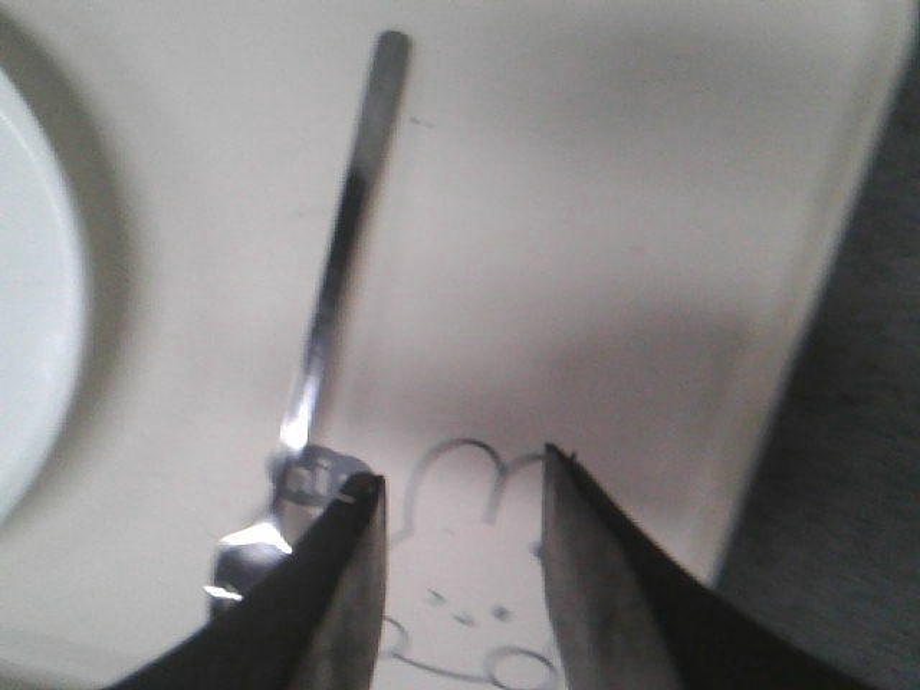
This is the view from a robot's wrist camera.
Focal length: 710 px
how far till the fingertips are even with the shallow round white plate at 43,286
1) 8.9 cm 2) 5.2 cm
1) 8.9 cm
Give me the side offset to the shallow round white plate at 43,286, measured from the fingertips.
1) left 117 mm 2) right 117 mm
1) left 117 mm
